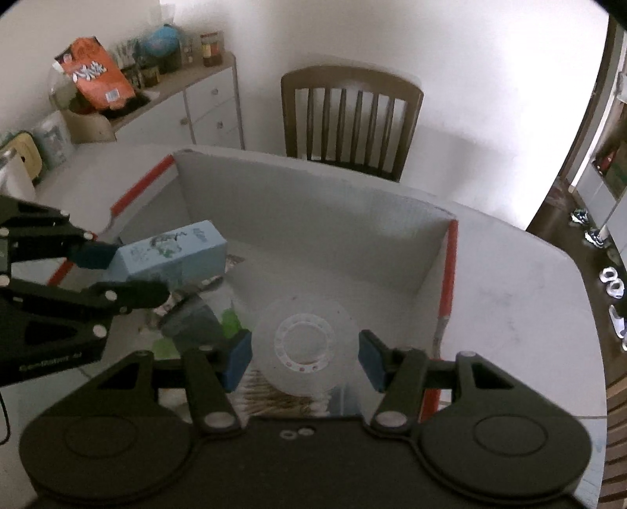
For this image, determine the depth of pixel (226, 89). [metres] 0.905 m or so.
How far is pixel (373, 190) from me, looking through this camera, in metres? Around 0.221 m.
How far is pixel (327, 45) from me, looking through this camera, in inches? 29.9 in or so.
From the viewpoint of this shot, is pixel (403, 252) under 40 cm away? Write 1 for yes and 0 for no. 1
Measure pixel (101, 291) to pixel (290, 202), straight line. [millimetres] Roughly 182 mm in a straight line.
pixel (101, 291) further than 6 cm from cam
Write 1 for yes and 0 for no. 1
